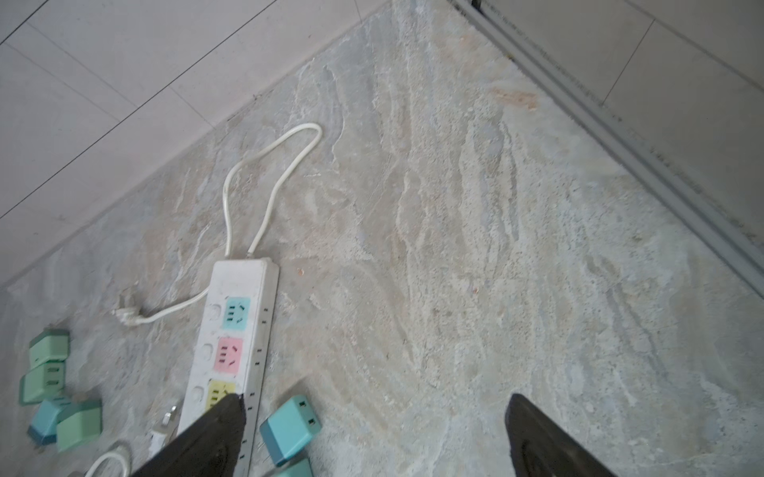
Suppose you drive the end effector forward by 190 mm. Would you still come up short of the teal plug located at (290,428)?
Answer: No
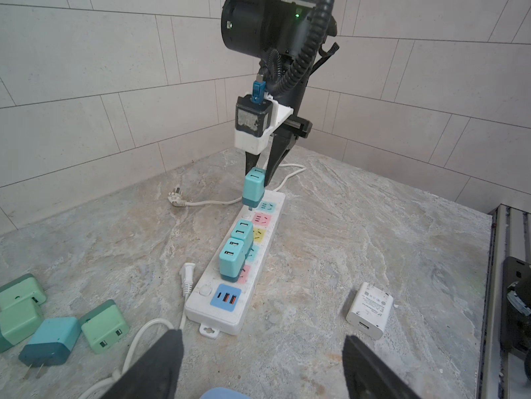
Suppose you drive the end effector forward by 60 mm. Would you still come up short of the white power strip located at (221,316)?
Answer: Yes
